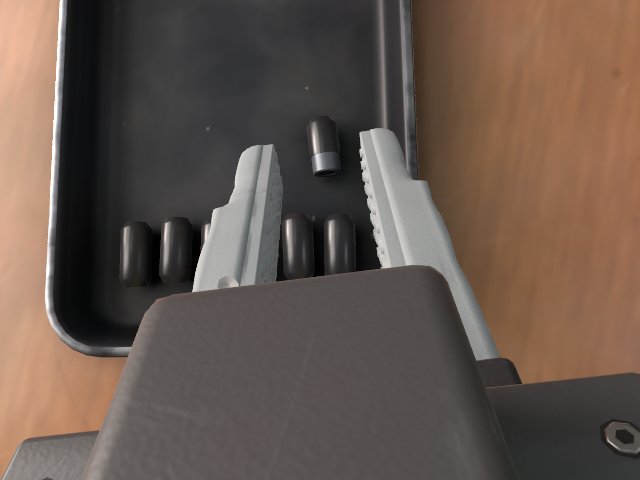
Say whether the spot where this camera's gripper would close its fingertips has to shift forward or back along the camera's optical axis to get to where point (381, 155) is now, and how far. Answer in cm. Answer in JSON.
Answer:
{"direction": "back", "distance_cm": 2.3}

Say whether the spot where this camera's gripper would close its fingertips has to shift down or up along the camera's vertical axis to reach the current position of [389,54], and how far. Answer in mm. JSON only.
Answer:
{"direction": "up", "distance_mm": 59}

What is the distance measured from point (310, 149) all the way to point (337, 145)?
1.2cm

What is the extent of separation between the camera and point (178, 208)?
0.779 ft

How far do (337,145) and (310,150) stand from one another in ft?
0.04

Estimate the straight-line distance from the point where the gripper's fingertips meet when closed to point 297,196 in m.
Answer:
0.07

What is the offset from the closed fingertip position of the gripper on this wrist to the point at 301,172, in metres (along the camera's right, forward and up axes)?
(-0.009, 0.069, 0.005)

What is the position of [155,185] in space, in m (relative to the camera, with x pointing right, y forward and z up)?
(-0.078, 0.240, 0.026)

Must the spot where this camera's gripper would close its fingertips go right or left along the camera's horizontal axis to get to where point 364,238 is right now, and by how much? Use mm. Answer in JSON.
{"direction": "right", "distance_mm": 20}

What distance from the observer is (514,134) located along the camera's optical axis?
23.3 centimetres

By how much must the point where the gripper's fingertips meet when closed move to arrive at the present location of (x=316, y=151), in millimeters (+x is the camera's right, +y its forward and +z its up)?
(-2, 56, 13)

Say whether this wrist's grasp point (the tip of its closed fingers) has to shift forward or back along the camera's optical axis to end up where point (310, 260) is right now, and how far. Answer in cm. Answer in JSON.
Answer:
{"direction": "forward", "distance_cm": 5.2}

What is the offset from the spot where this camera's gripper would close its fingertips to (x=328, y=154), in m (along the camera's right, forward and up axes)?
(0.004, 0.055, 0.011)

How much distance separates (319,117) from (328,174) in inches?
1.01

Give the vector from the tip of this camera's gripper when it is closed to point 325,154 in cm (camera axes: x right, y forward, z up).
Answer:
(0.2, 5.5, 1.1)

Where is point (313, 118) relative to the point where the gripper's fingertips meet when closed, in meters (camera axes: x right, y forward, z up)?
(-0.003, 0.060, 0.028)

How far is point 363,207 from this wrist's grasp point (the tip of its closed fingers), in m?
0.07

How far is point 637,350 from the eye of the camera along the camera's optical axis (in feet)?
0.71

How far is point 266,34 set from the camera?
24.5 centimetres

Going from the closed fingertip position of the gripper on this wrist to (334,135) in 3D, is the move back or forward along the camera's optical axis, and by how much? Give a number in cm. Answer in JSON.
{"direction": "forward", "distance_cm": 5.8}
